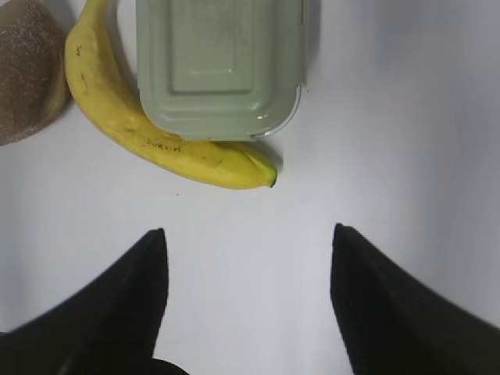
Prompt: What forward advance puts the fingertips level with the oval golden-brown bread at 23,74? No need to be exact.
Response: 181mm along the approach axis.

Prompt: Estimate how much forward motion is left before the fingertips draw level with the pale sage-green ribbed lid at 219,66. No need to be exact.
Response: Around 133mm to go.

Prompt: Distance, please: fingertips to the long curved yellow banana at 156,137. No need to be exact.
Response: Around 167mm to the long curved yellow banana at 156,137.

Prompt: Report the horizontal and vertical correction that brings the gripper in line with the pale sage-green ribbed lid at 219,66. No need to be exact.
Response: The move is 14mm to the left and 37mm up.

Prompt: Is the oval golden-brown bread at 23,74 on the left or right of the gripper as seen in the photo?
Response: Left!

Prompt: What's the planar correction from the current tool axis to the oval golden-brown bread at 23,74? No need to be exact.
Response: The alignment correction needed for the oval golden-brown bread at 23,74 in the tool frame is 154mm to the left and 24mm up.

